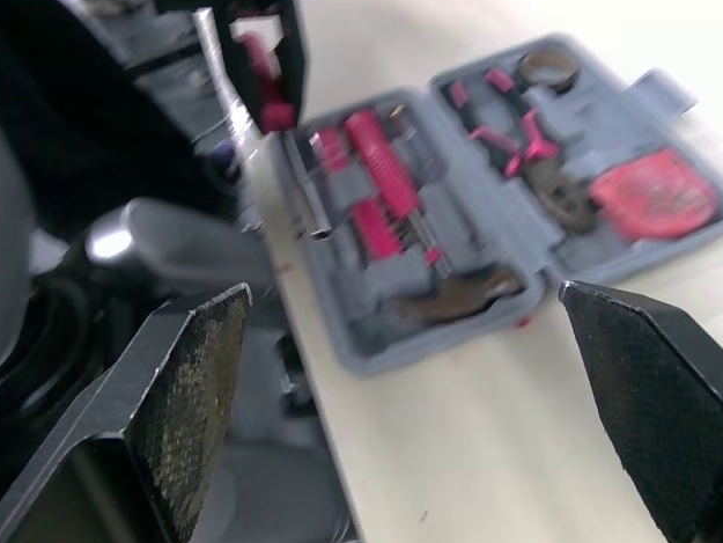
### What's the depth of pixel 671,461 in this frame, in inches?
The distance between the lens and pixel 671,461 is 2.6 in.

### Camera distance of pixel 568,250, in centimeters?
The distance between the lens and pixel 568,250 is 25.5 cm.

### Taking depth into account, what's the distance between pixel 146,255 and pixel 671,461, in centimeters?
From pixel 146,255 to pixel 671,461 it is 40.5 cm.

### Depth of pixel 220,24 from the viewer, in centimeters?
The distance between the lens and pixel 220,24 is 24.2 cm.

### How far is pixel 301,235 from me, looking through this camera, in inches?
Along the camera's viewing axis, pixel 301,235 is 11.5 in out.

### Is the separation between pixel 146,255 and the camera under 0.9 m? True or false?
true

